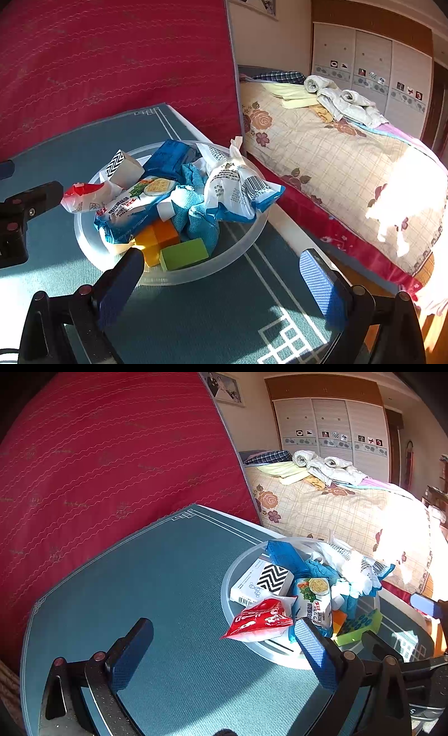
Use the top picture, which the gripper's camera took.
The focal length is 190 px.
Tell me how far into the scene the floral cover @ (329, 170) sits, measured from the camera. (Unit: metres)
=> Maybe 0.819 m.
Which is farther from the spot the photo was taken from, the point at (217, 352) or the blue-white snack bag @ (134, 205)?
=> The blue-white snack bag @ (134, 205) is farther.
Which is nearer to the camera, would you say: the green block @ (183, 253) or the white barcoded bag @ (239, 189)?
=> It looks like the green block is nearer.
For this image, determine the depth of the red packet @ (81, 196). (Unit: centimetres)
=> I'd estimate 14.0 cm.
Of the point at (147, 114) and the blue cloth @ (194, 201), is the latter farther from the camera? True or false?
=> false
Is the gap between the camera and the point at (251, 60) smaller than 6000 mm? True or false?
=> true
